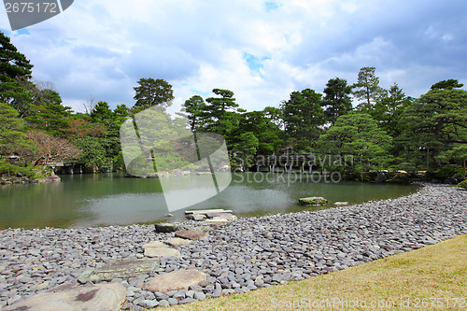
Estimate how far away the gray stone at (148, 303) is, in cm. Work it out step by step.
Edge pixels: (138, 304), (158, 304)
Physical size ≈ 20.1 cm
Apparent size = 158 - 138 = 20 px
Focal length ≈ 240 px
Depth = focal length · physical size / apparent size = 240 · 20.1 / 20 = 241.2 cm
